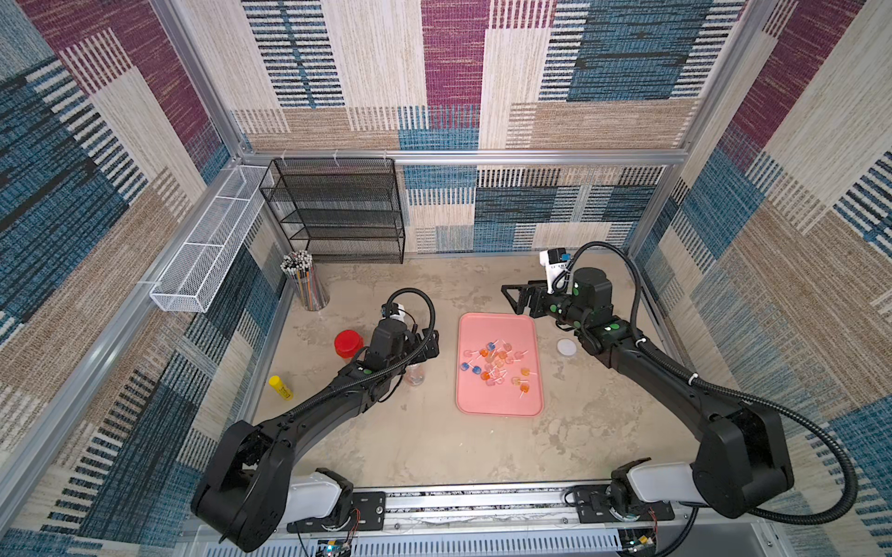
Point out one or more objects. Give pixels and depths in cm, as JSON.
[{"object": "white jar lid", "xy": [565, 346], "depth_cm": 99.8}, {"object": "pile of lollipop candies", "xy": [495, 362], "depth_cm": 96.8}, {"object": "black wire shelf rack", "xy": [336, 210], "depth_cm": 112.5}, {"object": "white wire mesh basket", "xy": [237, 200], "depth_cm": 89.2}, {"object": "yellow lid jar", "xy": [275, 381], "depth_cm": 84.6}, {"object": "cup of coloured pencils", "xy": [300, 264], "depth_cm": 95.9}]
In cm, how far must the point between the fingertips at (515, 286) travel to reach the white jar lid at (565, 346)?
29.9
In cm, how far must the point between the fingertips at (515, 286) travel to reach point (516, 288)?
8.4
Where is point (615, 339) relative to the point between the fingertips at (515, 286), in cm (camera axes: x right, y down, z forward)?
12.7, 9.2, -22.5
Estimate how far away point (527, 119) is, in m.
0.905
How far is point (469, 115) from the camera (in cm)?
89.5
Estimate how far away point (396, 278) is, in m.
1.178
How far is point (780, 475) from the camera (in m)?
0.435
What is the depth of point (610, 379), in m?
0.941
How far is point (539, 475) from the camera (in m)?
0.796
